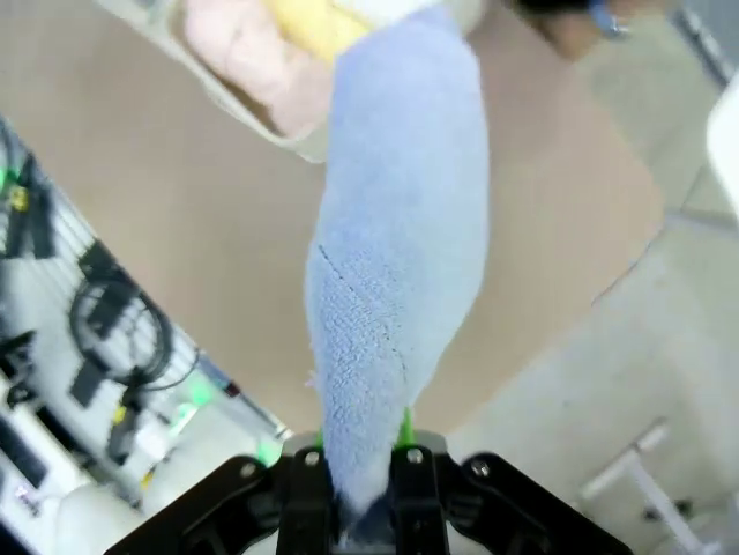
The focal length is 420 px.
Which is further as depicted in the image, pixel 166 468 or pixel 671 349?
pixel 671 349

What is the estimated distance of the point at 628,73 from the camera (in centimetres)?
122.0

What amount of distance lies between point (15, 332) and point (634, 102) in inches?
80.08

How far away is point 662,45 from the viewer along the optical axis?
1.178 meters

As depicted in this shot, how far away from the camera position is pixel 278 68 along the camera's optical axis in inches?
14.20

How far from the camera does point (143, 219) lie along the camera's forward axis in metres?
0.497

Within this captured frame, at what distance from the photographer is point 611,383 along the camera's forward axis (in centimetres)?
150.5

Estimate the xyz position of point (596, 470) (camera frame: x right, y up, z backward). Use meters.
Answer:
(1.039, -0.848, -1.604)

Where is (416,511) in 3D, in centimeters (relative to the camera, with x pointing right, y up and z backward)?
(1.0, -5.0, -8.3)

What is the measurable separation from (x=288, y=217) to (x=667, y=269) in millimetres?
1580

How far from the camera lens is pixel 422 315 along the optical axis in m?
0.126

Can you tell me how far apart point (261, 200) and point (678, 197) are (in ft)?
5.244

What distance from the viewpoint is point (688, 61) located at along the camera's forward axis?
118.1cm

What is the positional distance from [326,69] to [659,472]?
89.36 inches

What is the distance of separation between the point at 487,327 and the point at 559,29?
41.5 centimetres

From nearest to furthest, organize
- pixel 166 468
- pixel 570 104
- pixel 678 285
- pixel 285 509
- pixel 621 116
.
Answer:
1. pixel 285 509
2. pixel 570 104
3. pixel 166 468
4. pixel 621 116
5. pixel 678 285

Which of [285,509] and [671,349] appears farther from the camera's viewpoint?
[671,349]

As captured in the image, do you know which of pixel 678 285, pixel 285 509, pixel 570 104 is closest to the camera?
pixel 285 509

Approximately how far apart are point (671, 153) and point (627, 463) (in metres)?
1.350

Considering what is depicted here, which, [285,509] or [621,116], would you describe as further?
[621,116]

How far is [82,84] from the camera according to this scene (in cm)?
45.9

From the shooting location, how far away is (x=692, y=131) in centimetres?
124.9

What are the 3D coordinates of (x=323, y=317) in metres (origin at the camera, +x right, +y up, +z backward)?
(-0.013, -0.009, -0.116)
